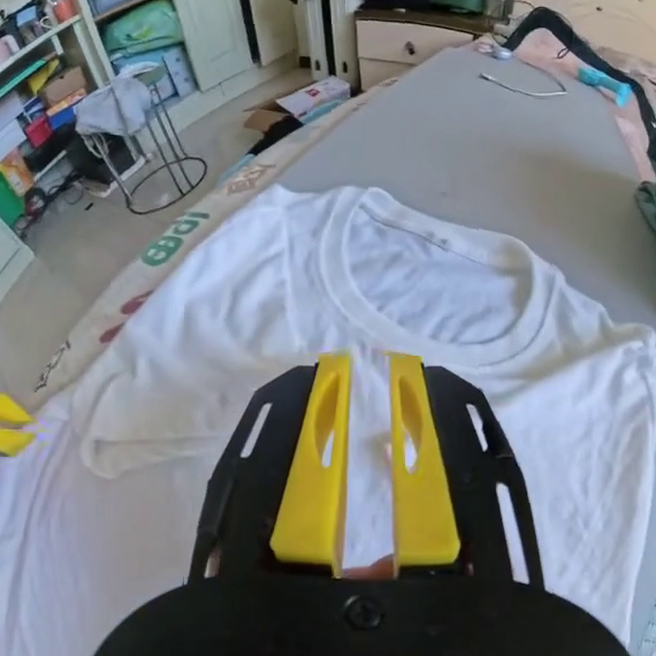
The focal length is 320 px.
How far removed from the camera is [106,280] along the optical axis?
3.448 ft

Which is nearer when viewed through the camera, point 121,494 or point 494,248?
point 121,494

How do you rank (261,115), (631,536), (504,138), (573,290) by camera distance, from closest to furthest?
(631,536) < (573,290) < (504,138) < (261,115)

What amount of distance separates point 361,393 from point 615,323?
22.2cm

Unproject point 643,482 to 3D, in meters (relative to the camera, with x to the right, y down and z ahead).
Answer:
(0.219, 0.103, 0.136)

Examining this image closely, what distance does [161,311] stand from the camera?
25.8 cm

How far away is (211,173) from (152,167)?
452 mm

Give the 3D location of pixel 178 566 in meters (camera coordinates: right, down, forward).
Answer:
(-0.097, 0.141, 0.153)

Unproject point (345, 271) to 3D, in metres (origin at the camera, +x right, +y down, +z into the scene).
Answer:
(0.014, -0.046, 0.257)

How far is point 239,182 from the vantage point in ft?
1.273

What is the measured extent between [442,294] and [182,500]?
23.4cm

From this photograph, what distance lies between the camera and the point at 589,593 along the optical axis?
110 millimetres

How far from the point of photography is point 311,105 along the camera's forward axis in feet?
3.897

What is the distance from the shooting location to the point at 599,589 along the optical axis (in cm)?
10.9

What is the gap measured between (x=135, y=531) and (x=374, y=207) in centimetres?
32.5

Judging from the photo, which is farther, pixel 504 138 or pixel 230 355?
pixel 504 138

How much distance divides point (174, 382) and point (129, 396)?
4.0cm

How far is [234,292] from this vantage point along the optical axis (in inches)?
10.30

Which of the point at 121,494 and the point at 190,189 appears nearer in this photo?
the point at 121,494

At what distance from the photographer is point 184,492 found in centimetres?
18.1

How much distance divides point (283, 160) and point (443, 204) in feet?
0.747

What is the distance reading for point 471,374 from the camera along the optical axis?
202 millimetres

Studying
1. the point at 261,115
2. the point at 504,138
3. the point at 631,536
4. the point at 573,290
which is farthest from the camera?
the point at 261,115
